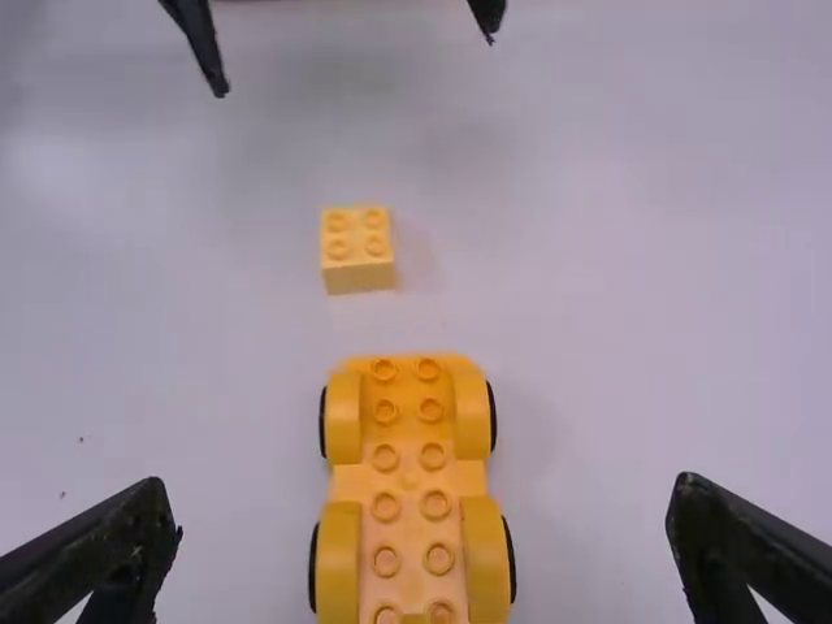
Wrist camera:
closest to fingertips between the block near [356, 243] and the yellow car near [411, 538]	the yellow car
